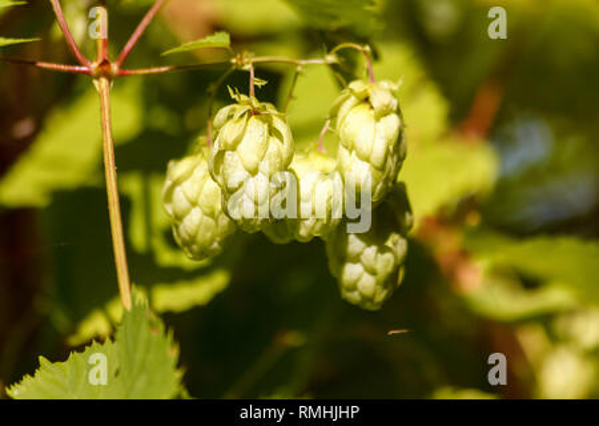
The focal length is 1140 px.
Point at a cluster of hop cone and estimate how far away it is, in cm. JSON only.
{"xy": [302, 187], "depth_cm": 29.8}
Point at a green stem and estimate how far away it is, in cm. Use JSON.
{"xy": [113, 195], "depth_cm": 29.0}
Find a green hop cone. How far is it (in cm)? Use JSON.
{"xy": [249, 159], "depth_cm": 28.3}
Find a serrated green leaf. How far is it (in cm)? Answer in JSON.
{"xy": [121, 364], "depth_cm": 28.2}
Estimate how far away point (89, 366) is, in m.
0.290
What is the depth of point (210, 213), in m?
0.314
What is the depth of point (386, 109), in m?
0.293
